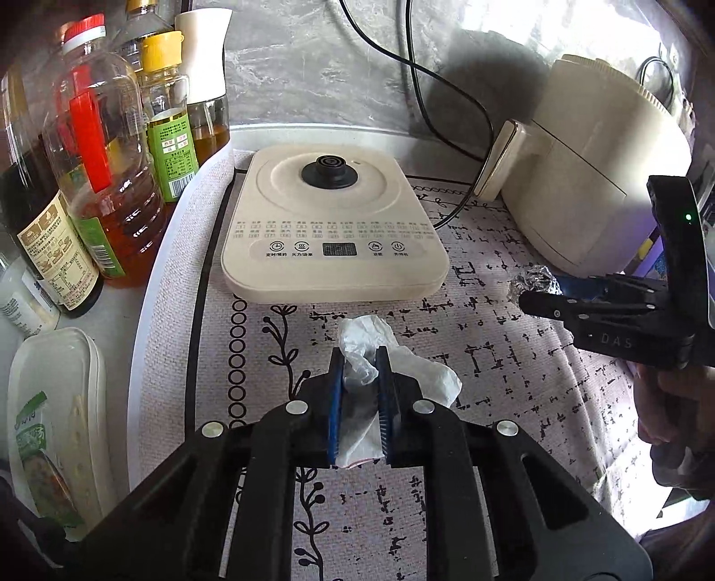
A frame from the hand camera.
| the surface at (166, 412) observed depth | 4.8 in. |
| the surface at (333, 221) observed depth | 8.5 in. |
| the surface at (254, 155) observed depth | 10.8 in. |
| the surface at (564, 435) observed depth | 5.8 in. |
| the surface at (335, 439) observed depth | 2.8 in. |
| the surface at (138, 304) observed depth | 6.6 in. |
